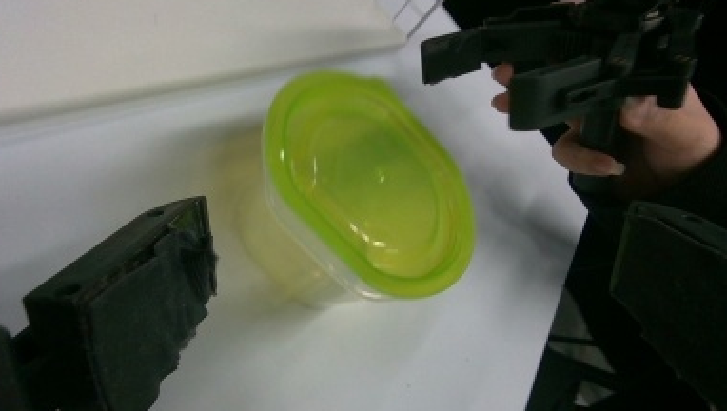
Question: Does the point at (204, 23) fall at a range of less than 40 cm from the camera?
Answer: yep

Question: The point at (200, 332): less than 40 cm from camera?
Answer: yep

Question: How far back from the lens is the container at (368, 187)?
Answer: The distance between the camera and the container at (368, 187) comes out to 16.2 cm.

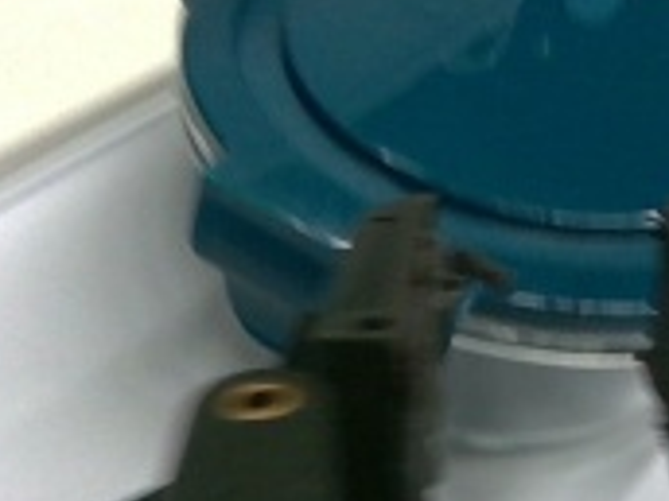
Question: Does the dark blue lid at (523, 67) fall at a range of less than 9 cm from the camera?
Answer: nope

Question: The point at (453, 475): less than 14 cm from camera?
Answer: nope

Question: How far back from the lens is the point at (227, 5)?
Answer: The distance between the camera and the point at (227, 5) comes out to 18.2 cm.

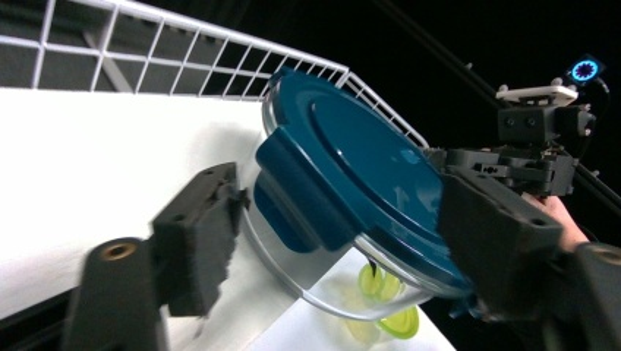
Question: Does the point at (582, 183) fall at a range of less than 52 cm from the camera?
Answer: nope

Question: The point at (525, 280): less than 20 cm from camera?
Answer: yep

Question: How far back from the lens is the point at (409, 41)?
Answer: The distance between the camera and the point at (409, 41) comes out to 116.5 cm.

